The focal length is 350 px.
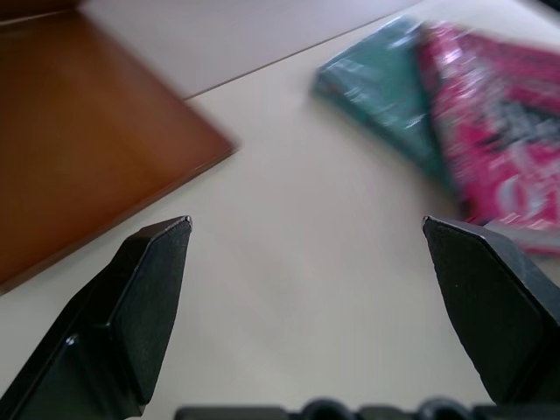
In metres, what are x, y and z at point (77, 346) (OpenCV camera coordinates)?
(-0.033, 0.022, 0.056)

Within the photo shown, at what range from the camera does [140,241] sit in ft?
0.24

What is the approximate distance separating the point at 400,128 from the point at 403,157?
0.074 feet

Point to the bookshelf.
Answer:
[78,132]

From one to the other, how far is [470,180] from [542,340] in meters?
0.20

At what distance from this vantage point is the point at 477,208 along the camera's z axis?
0.22m

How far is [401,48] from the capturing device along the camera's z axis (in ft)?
1.09

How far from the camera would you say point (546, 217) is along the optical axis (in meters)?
0.23

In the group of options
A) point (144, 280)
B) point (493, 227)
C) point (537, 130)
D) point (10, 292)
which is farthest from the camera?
point (537, 130)

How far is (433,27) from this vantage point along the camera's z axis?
334mm

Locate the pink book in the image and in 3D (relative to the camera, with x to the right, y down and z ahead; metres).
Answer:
(500, 132), at (0.174, -0.062, 0.270)

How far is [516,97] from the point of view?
1.011 ft

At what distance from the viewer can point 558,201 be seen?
239mm

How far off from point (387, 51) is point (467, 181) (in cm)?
15.9

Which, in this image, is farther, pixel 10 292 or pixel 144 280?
pixel 10 292

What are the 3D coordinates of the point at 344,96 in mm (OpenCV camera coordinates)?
(52, -92, 277)

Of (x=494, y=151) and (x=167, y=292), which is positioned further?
(x=494, y=151)

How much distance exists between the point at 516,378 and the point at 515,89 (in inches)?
13.23

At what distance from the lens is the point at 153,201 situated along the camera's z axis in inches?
7.59
